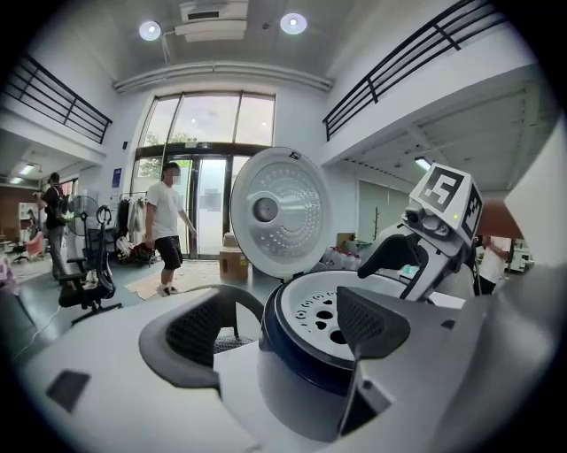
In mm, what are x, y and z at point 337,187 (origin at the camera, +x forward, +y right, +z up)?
(3329, 1444, 975)

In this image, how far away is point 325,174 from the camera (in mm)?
3229

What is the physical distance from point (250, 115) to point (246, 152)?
114.6 centimetres

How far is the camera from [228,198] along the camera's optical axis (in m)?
2.94

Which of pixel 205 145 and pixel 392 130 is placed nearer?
pixel 392 130

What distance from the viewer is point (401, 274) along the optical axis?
1280 millimetres

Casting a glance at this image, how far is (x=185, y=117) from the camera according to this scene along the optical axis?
251.3cm

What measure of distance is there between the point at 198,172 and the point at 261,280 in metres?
2.73

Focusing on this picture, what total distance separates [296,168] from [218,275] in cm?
246.0

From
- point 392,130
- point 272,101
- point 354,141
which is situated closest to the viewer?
point 392,130

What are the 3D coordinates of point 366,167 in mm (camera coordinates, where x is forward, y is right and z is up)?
(3557, 2578, 1735)

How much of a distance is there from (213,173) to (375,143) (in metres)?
3.60

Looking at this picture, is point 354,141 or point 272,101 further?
point 272,101

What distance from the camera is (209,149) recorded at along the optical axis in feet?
8.89

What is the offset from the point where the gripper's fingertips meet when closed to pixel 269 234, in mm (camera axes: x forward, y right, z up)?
(144, -31, 34)

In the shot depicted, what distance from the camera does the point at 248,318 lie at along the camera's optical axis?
1.26 meters

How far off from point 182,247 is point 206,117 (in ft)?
10.95

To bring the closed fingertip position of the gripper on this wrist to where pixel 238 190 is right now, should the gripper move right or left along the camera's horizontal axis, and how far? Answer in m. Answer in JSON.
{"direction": "left", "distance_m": 0.079}

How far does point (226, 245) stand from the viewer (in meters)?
2.47

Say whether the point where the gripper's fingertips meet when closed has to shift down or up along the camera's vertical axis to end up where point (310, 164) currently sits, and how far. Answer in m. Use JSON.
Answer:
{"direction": "up", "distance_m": 0.198}

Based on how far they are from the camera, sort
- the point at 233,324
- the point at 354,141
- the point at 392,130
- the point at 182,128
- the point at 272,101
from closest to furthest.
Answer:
the point at 233,324 → the point at 392,130 → the point at 354,141 → the point at 182,128 → the point at 272,101

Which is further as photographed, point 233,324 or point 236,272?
point 236,272

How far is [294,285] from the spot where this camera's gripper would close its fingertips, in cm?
12.9

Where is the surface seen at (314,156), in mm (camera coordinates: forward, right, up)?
(3131, 826, 1717)

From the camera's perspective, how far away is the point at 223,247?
94.95 inches

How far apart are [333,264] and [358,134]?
260.0 cm

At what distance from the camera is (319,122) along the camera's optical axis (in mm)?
3116
